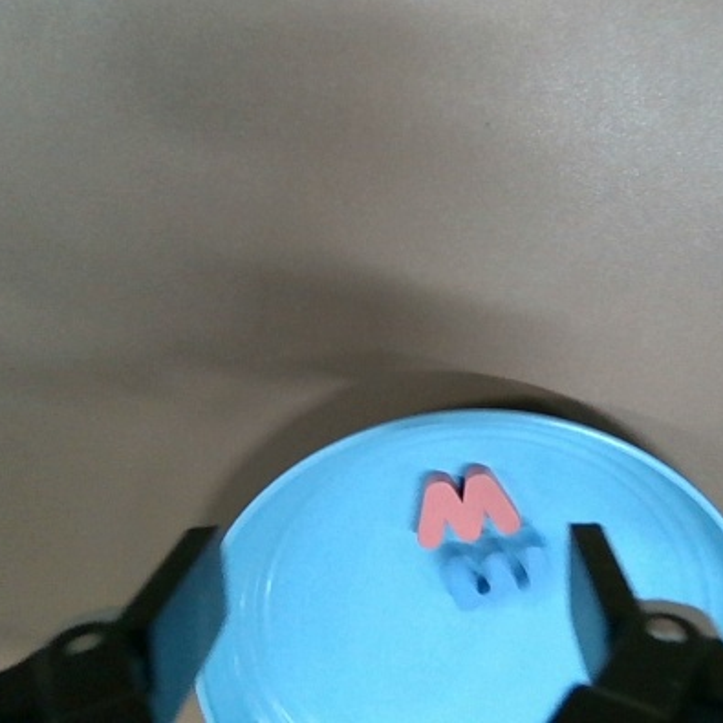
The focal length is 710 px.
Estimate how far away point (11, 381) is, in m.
0.241
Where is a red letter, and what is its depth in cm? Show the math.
Pixel: (482, 502)
Edges: (419, 514), (507, 497)
Size in pixels = √((507 − 419)² + (514 − 497)²) = 90 px
Physical size ≈ 3.1 cm
Distance from the camera = focal length × physical size ÷ size in pixels = 710 × 3.1 ÷ 90 = 24.5 cm
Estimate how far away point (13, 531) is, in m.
0.257
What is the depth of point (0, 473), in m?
0.251
